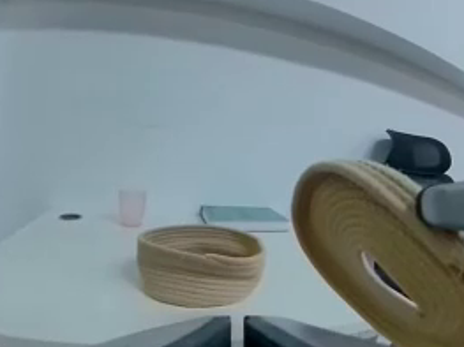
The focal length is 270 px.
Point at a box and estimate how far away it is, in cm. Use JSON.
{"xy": [200, 261], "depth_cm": 36.4}
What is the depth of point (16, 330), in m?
0.252
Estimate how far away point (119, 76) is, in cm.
75.4
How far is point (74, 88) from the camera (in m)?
0.726
